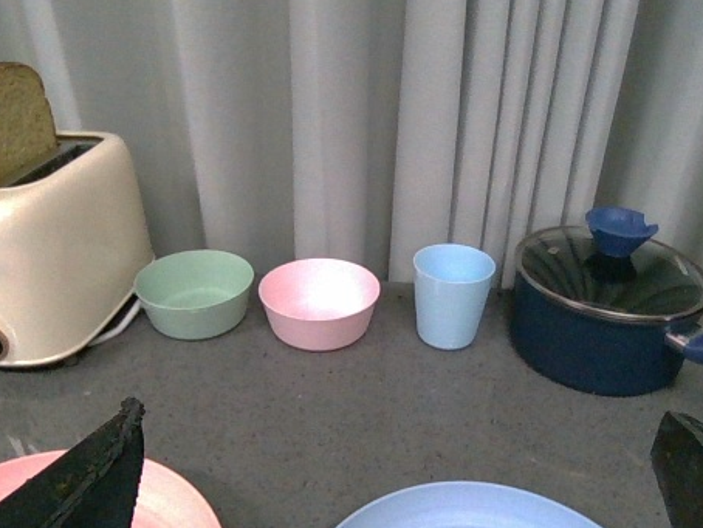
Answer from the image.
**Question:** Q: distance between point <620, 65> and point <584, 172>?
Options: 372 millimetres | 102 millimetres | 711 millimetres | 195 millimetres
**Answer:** 102 millimetres

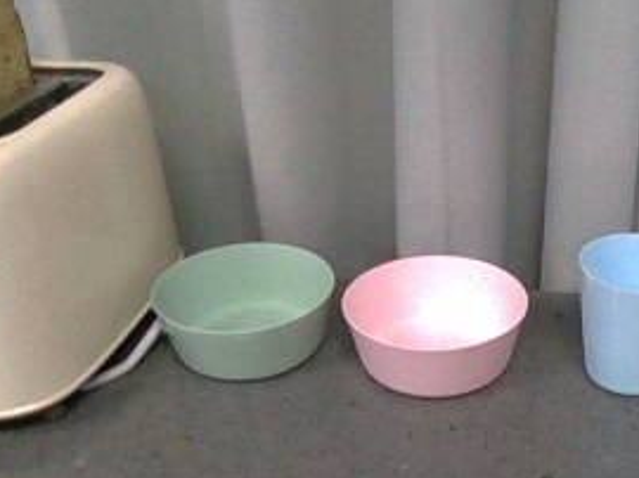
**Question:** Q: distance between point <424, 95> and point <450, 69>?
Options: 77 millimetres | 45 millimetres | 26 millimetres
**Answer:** 26 millimetres

